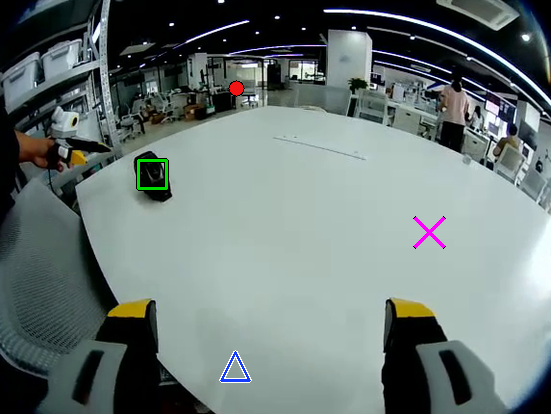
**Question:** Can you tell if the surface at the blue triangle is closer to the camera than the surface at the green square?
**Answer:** Yep.

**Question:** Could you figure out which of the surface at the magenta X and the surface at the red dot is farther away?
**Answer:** The surface at the red dot.

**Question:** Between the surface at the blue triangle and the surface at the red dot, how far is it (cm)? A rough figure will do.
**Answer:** Approximately 600 cm.

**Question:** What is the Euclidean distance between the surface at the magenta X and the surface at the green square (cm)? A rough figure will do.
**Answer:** Approximately 51 cm.

